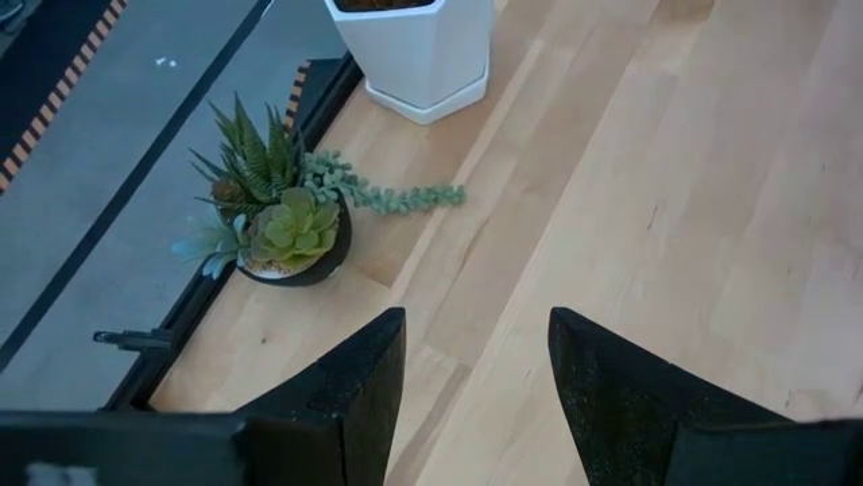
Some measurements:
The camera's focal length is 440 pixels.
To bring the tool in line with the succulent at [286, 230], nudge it left.
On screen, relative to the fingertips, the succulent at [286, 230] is higher.
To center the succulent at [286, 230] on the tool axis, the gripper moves 117 mm to the left and 40 mm down.
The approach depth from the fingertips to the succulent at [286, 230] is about 200 mm.
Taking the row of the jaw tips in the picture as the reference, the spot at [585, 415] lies below it.
